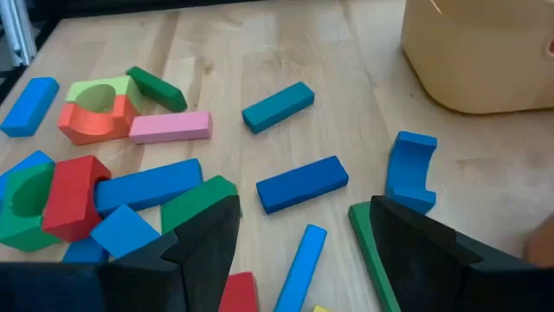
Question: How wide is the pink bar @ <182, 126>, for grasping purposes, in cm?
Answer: Around 2.6 cm, I'd say.

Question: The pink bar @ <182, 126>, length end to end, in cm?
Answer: It comes to about 7.7 cm.

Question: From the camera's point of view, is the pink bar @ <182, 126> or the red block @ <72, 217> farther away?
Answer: That would be the pink bar.

